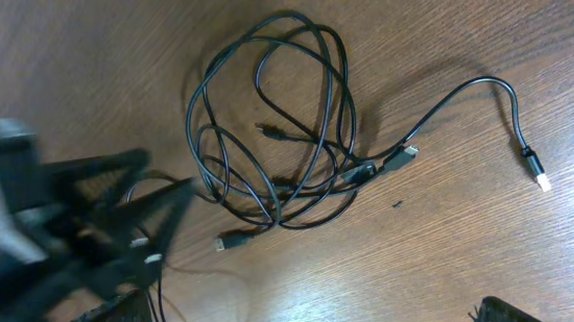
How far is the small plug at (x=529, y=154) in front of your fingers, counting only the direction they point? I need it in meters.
0.156 meters
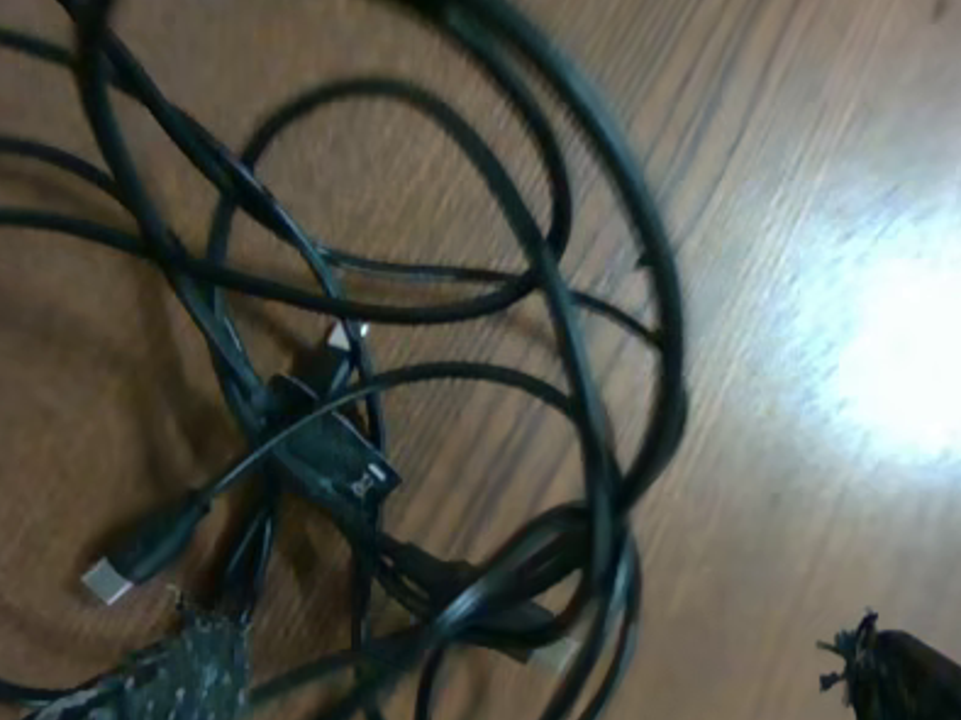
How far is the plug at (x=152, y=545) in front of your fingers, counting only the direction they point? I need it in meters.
0.068 meters
